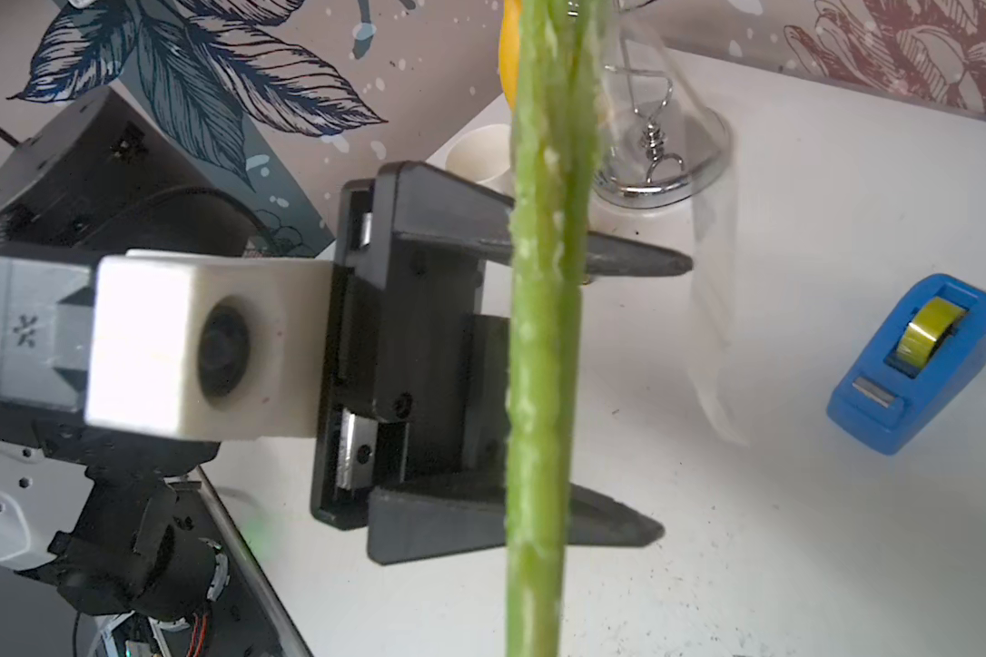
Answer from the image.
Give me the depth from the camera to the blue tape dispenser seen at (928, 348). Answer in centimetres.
40.1
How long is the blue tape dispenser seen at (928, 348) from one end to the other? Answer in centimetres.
12.4
